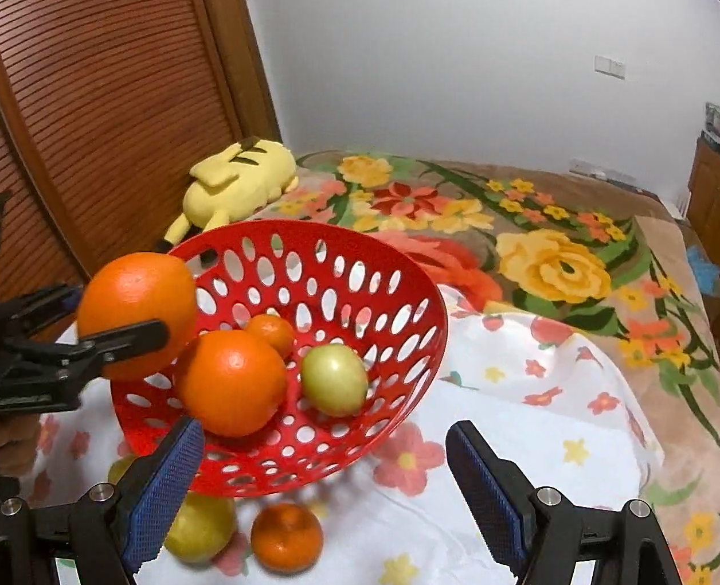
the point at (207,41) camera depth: 86.4 cm.
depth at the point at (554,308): 67.5 cm.
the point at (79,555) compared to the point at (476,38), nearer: The point at (79,555).
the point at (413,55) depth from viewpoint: 155.7 cm.
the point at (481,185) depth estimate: 107.1 cm.
